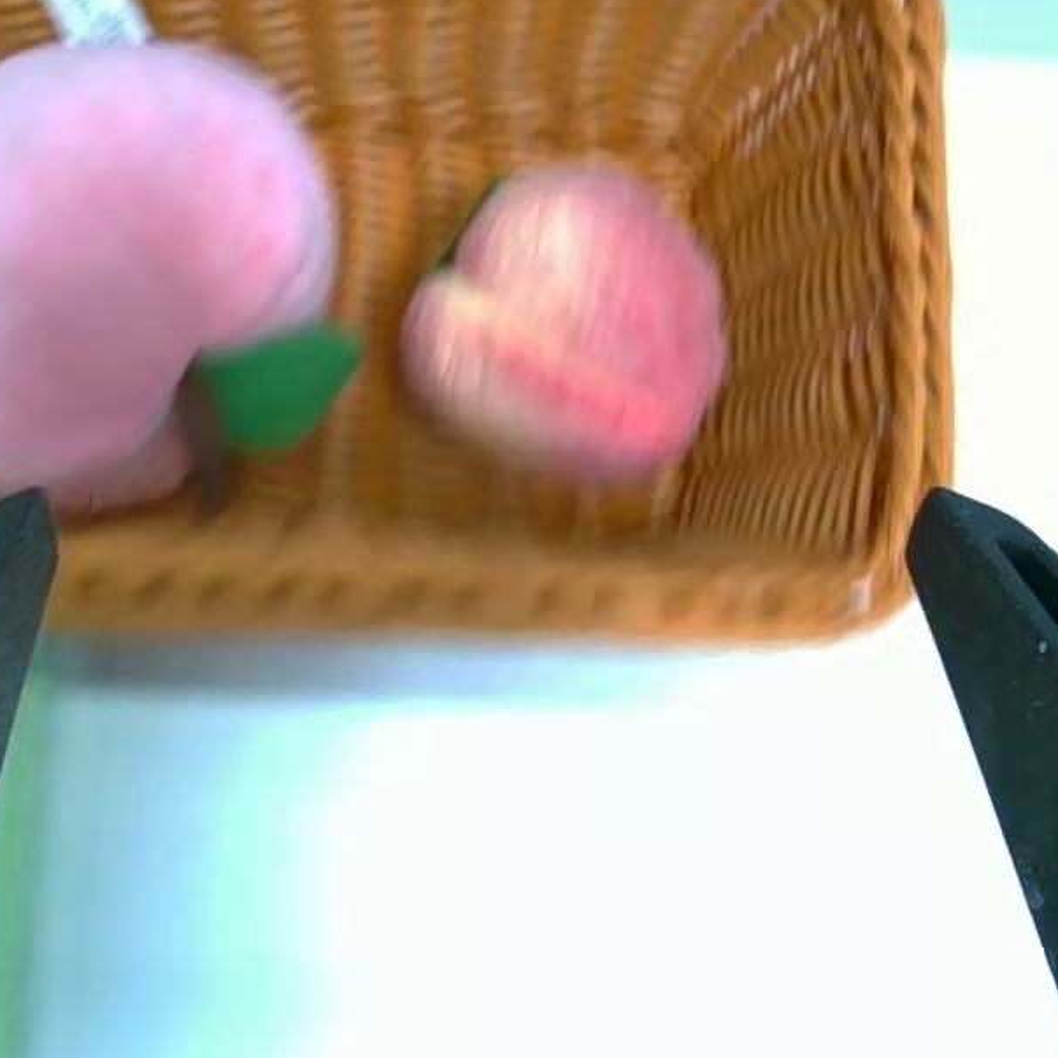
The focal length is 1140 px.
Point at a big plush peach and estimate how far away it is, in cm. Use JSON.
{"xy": [560, 328], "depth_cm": 25.9}
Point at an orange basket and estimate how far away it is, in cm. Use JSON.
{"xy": [716, 62], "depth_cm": 30.8}
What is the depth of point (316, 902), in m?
0.31
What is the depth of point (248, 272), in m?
0.25
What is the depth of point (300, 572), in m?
0.23
